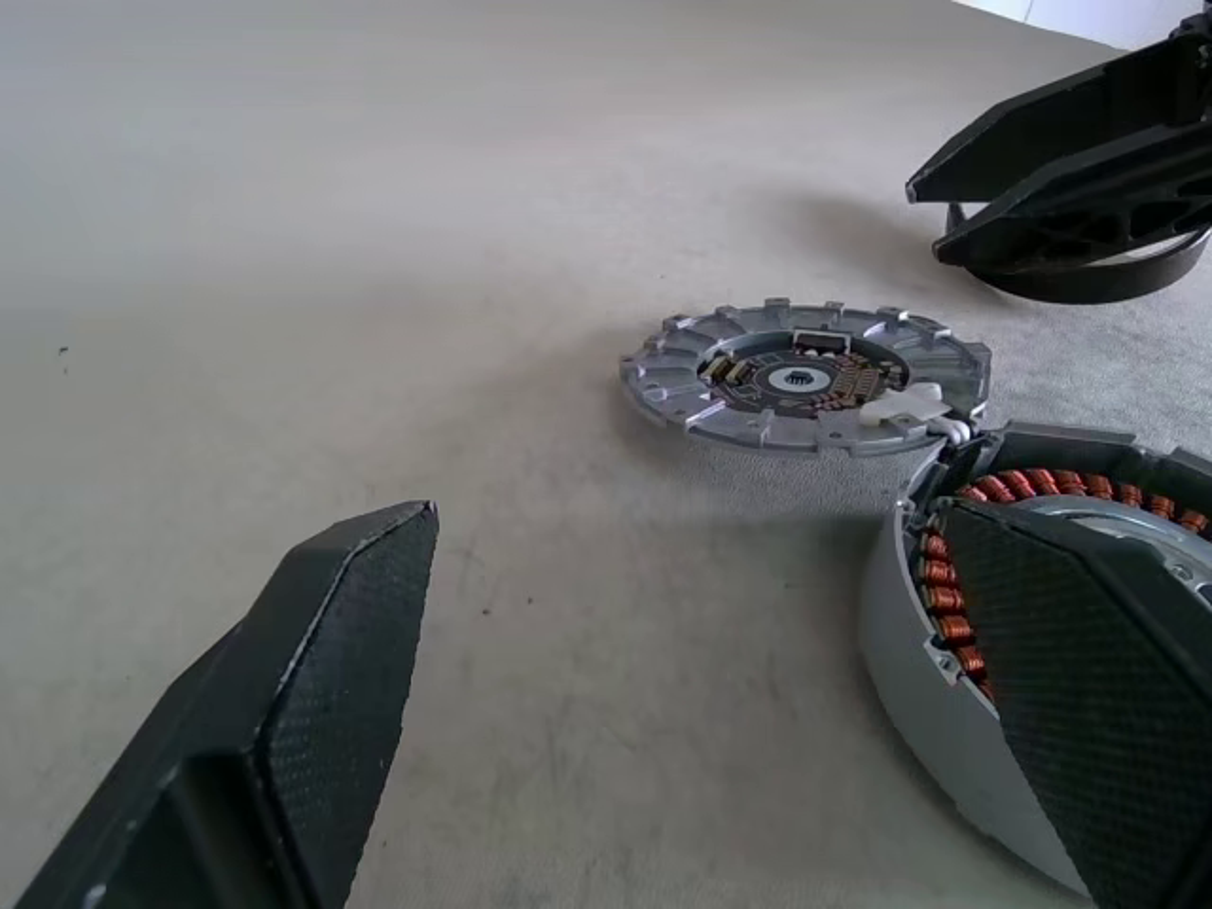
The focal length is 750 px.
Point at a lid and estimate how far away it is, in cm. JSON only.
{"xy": [777, 377], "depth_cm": 18.8}
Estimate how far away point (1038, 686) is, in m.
0.080
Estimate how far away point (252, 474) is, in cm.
17.1
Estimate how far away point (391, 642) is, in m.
0.085
